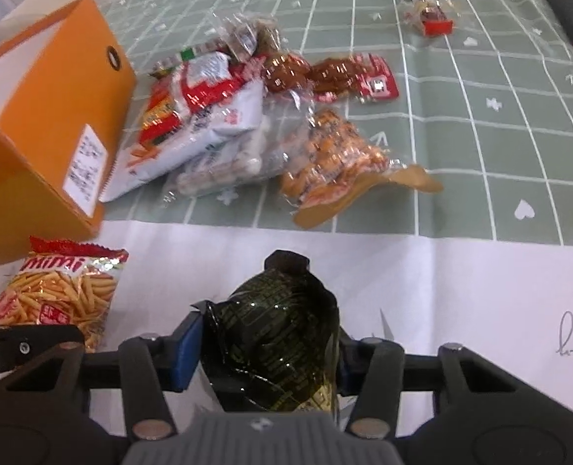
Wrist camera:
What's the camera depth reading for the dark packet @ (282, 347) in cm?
12.5 cm.
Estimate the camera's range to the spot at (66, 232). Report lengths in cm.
22.9 cm.
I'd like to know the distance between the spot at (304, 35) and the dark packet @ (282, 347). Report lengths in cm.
31.7 cm.
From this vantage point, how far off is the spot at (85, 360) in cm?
7.9 cm.
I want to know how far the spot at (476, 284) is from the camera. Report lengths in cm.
17.4 cm.
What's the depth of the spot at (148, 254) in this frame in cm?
22.5 cm.
